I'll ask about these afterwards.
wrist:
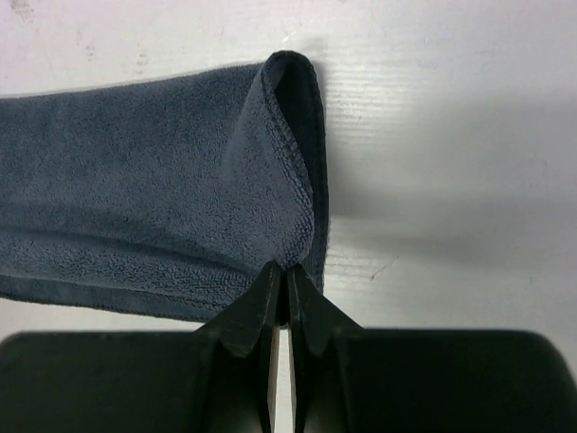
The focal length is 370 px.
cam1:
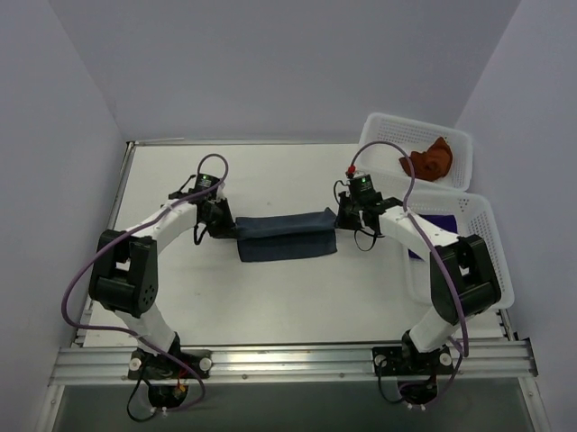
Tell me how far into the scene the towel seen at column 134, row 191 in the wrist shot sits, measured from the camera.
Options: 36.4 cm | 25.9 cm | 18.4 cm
18.4 cm
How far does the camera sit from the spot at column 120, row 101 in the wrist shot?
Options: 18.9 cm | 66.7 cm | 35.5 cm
18.9 cm
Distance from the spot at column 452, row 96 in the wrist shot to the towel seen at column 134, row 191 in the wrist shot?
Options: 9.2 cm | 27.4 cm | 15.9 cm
15.9 cm
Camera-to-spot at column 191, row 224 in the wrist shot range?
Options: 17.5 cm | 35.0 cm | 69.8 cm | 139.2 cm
17.5 cm
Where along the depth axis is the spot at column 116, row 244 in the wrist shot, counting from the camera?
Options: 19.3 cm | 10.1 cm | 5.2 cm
19.3 cm
